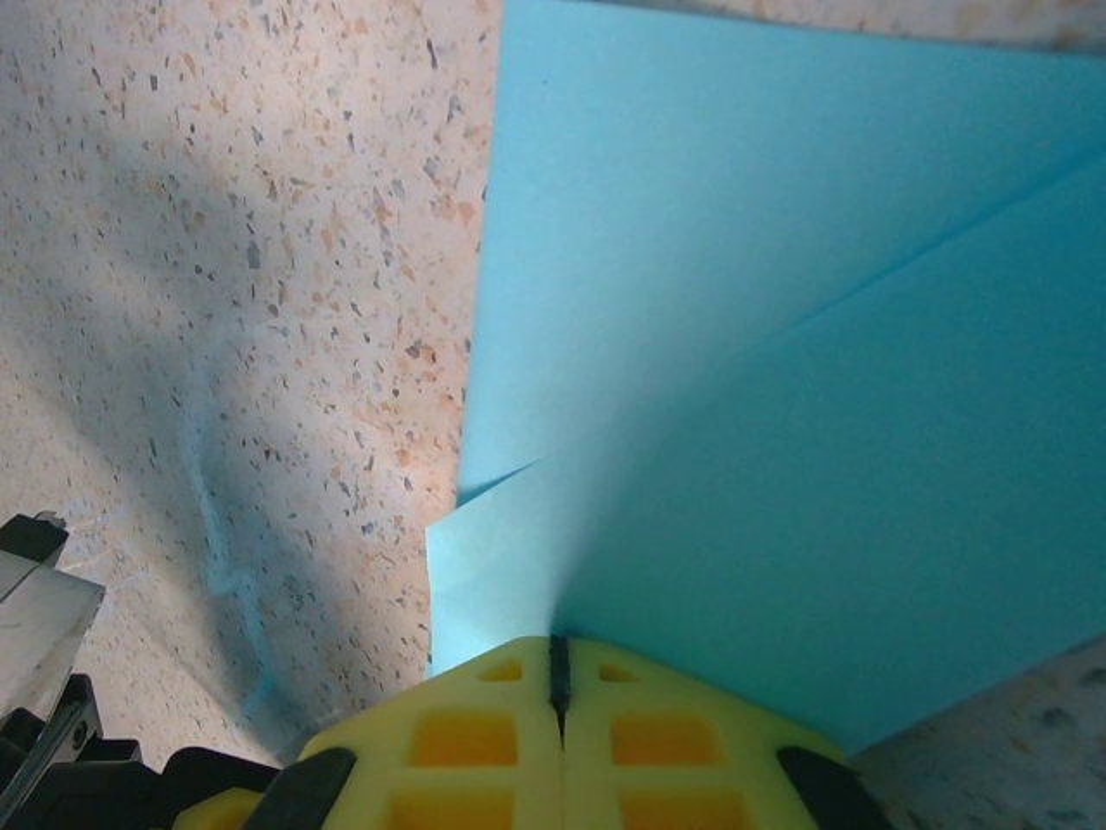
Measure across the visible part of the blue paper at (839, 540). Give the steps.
Actual size ≈ 3.7 cm
Edge pixels: (743, 364), (933, 711)
Size in the image = √((933 − 743)² + (711 − 364)²) = 396 px
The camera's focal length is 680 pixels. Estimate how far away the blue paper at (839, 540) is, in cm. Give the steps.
Depth = focal length × actual size / size in the image = 680 × 3.7 / 396 = 6.4 cm
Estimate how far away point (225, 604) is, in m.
0.17
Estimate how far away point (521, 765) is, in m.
0.06
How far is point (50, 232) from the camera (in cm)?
17.8
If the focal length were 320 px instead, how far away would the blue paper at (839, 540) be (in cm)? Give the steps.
Depth = focal length × actual size / size in the image = 320 × 3.7 / 396 = 3.0 cm
